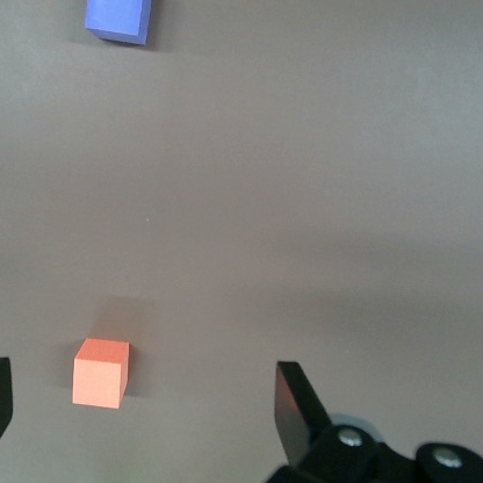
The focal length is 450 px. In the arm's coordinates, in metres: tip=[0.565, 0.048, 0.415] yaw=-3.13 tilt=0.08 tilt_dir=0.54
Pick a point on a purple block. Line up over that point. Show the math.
Purple block: pixel (117, 7)
Where the gripper would land: (188, 201)
Error right in the image: about -0.071 m
Error up in the image: about 0.221 m
Image right, in the arm's axes = (cos(yaw), sin(yaw)) = (cos(-3.13), sin(-3.13)) = (-1.000, -0.012)
Image up, in the arm's axes = (-sin(yaw), cos(yaw)) = (0.012, -1.000)
Move = error right * image right + error up * image up = -0.071 * (-1.000, -0.012) + 0.221 * (0.012, -1.000) = (0.074, -0.220) m
Target = tip + move = (0.565, 0.048) + (0.074, -0.220) = (0.639, -0.172) m
Distance to move = sqrt(0.074^2 + (-0.220)^2) = 0.232 m
Lined up to begin with (within 0.02 m)? 0.232 >= 0.02, so no
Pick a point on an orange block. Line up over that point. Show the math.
Orange block: pixel (100, 372)
Where the gripper would land: (188, 201)
Error right in the image: about -0.111 m
Error up in the image: about -0.210 m
Image right, in the arm's axes = (cos(yaw), sin(yaw)) = (cos(-3.13), sin(-3.13)) = (-1.000, -0.012)
Image up, in the arm's axes = (-sin(yaw), cos(yaw)) = (0.012, -1.000)
Move = error right * image right + error up * image up = -0.111 * (-1.000, -0.012) + (-0.210) * (0.012, -1.000) = (0.108, 0.211) m
Target = tip + move = (0.565, 0.048) + (0.108, 0.211) = (0.673, 0.259) m
Distance to move = sqrt(0.108^2 + 0.211^2) = 0.237 m
Lined up to begin with (within 0.02 m)? 0.237 >= 0.02, so no
